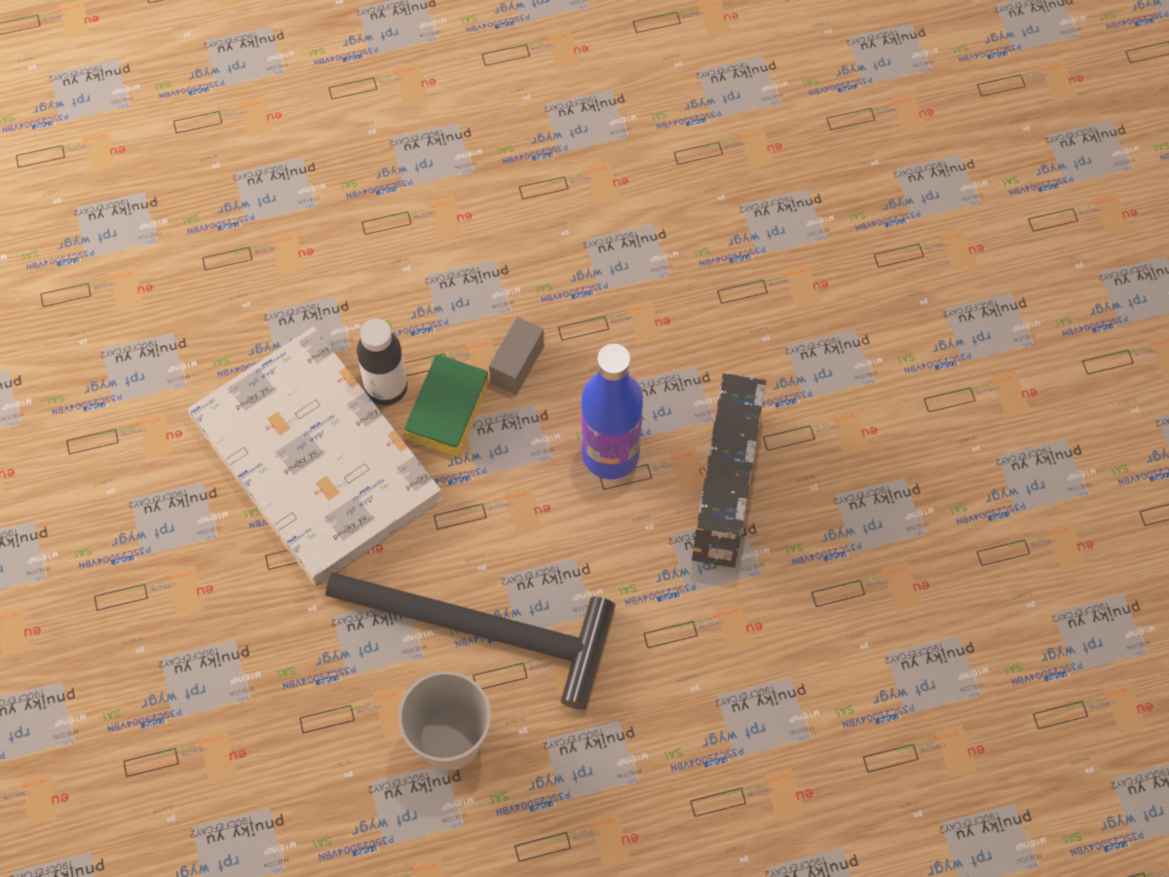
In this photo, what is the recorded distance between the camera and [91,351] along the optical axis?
2284 mm

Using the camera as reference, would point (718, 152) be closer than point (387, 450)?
No

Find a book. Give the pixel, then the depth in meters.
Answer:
(315, 455), 2.209 meters

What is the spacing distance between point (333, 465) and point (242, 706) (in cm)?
26.0

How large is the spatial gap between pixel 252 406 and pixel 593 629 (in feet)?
1.393

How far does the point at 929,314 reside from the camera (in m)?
2.302

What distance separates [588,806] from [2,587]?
0.631 metres

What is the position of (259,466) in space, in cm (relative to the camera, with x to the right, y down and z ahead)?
(-33.0, 2.8, 220.4)

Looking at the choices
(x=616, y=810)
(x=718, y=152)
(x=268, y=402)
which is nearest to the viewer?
(x=616, y=810)

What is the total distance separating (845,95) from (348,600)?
0.794 metres

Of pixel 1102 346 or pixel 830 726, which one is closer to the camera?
pixel 830 726

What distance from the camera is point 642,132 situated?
2389mm

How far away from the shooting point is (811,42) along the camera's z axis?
2434 millimetres

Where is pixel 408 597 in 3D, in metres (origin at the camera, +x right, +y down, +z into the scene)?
(-0.175, 0.158, 2.153)

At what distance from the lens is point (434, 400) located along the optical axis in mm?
2230

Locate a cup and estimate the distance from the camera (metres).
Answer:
(445, 718), 2.126 metres

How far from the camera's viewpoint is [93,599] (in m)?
2.178

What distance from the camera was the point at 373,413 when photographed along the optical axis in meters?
2.227

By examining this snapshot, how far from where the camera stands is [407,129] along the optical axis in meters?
2.390
